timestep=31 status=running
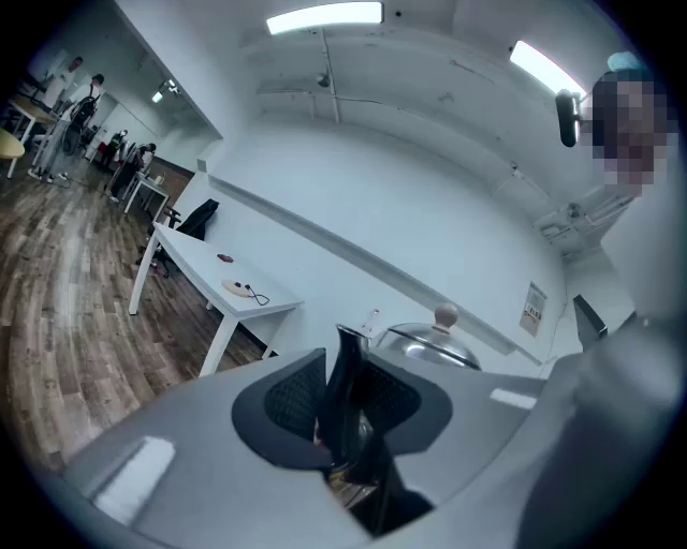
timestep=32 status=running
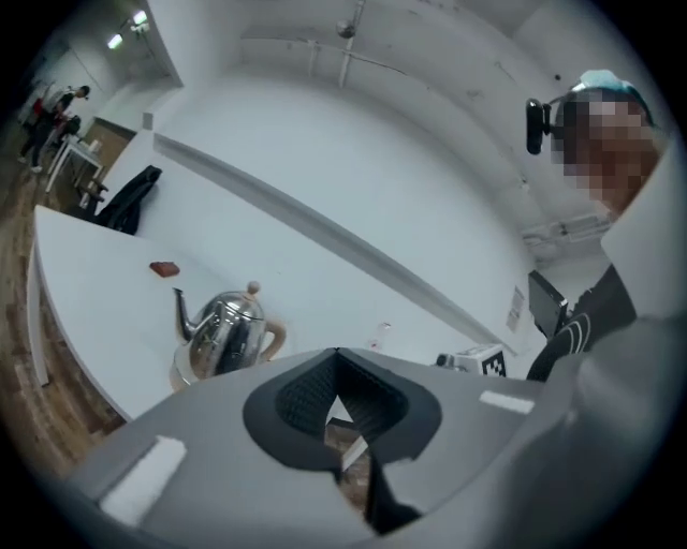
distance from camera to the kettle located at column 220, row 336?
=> 22 centimetres
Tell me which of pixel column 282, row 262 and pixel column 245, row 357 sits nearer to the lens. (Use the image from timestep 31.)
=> Pixel column 245, row 357
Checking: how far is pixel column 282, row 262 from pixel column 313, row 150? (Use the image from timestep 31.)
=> 155 centimetres
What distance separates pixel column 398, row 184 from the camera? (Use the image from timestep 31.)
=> 165 centimetres
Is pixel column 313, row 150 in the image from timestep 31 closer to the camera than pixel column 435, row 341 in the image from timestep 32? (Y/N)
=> N
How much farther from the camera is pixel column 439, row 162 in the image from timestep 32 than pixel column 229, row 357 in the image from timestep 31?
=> 19 centimetres
